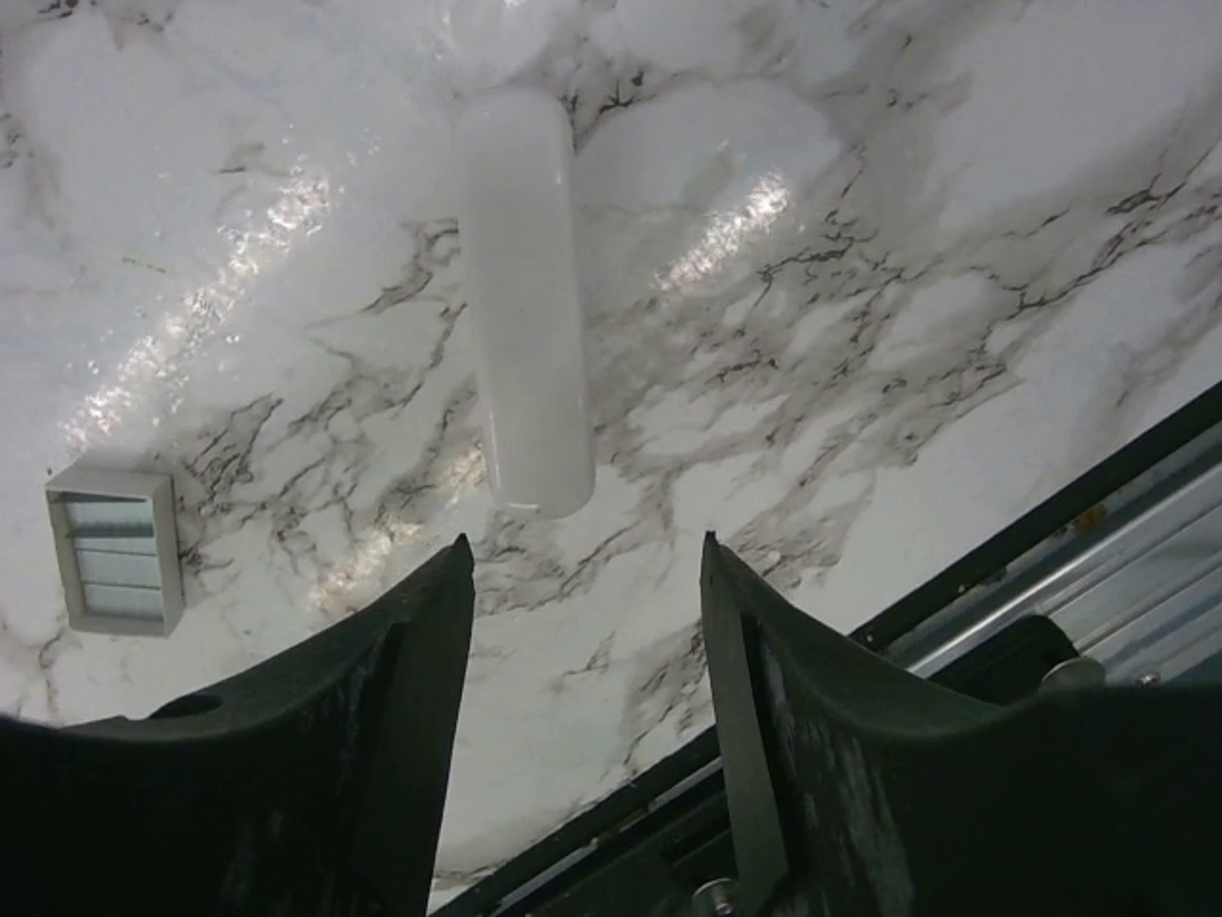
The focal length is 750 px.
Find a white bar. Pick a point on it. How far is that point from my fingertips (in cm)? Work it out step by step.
Where the fingertips would meet: pixel (585, 561), depth ≈ 14.9 cm
White bar: pixel (510, 132), depth ≈ 17.5 cm
Forward = object depth - fingertip depth = 17.5 - 14.9 = 2.6 cm
Right of the fingertips ≈ -1.9 cm
Down from the fingertips ≈ -9.7 cm
Distance = √(forward² + right² + down²) = √(2.6² + (-1.9)² + (-9.7)²) = 10.2 cm
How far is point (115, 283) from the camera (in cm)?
20.6
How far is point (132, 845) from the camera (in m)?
0.051
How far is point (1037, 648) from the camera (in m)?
0.305
